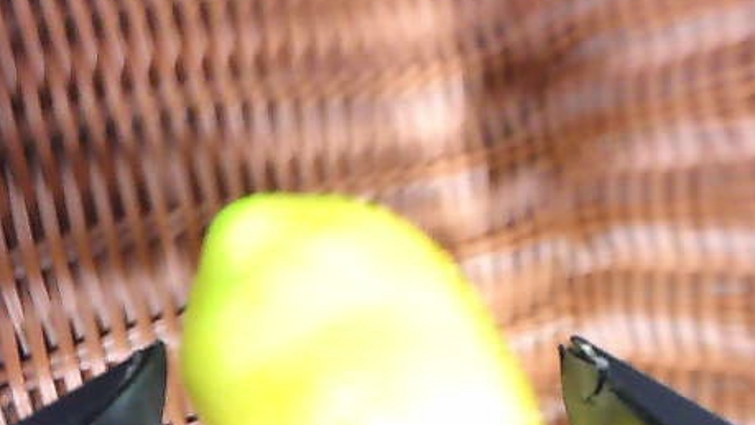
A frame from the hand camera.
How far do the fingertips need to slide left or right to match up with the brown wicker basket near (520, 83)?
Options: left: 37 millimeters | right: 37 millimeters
right: 37 millimeters

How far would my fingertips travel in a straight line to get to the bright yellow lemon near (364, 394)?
12 millimeters.

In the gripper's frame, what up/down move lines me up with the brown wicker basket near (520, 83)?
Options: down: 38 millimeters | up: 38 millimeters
up: 38 millimeters

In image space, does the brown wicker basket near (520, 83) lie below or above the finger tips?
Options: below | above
above

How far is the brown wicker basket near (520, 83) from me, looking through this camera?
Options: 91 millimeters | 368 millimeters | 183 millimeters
183 millimeters

